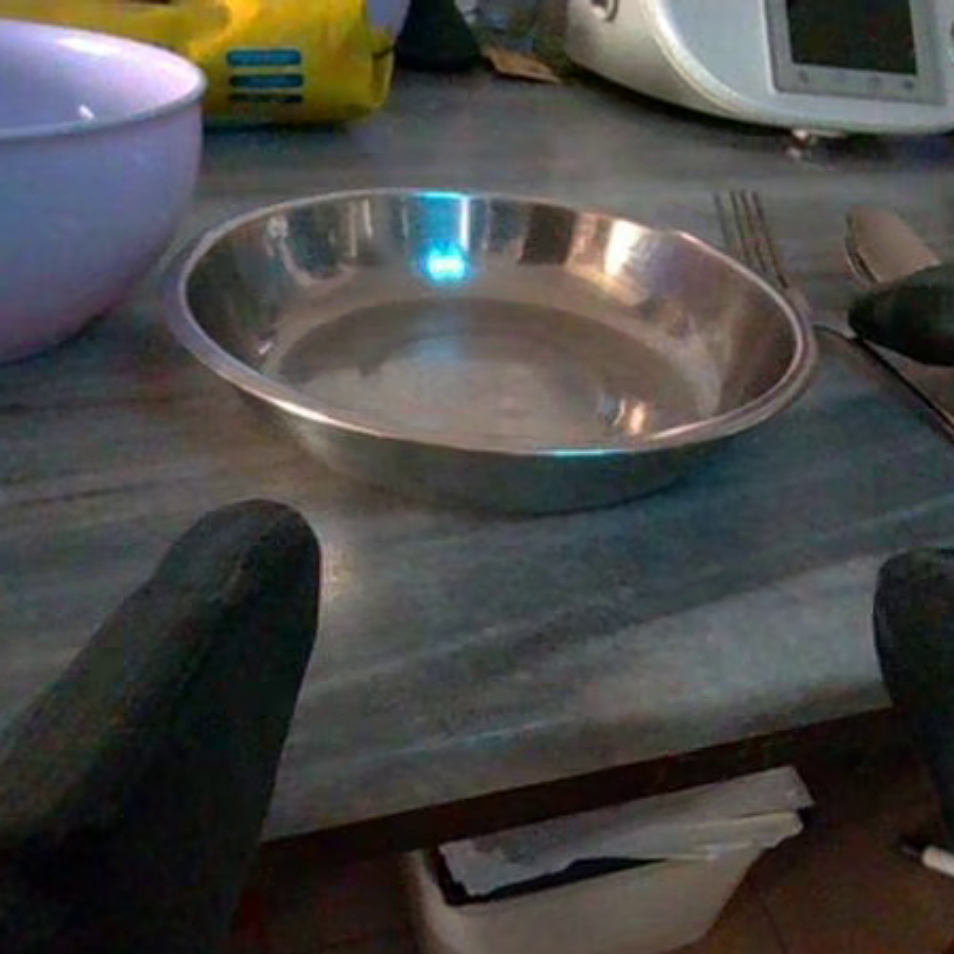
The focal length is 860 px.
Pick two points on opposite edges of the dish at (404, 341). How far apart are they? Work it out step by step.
True span: about 13.9 cm
Edges: (162, 309), (798, 393)
Span in pixels = sqrt((798 - 162)^2 + (393 - 309)^2) = 642 px
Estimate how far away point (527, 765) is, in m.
0.146
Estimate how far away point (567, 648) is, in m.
0.158
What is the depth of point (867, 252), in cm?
31.5
